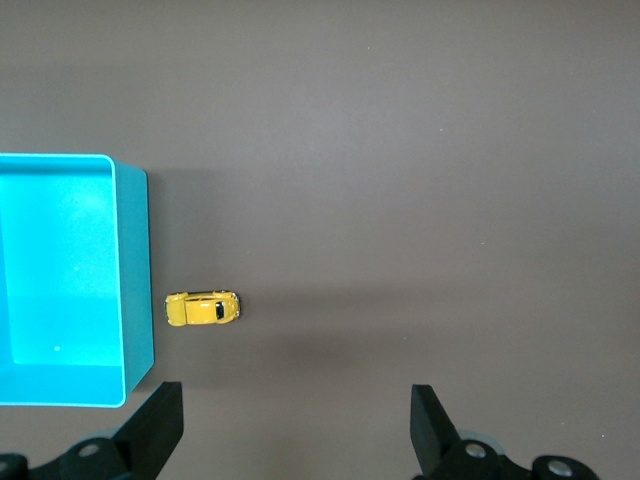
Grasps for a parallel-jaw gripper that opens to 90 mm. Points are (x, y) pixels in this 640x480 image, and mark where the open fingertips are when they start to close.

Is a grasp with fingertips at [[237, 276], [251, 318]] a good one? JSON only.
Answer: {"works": false, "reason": "misses"}

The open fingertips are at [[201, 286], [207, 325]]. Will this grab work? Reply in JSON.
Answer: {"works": true}

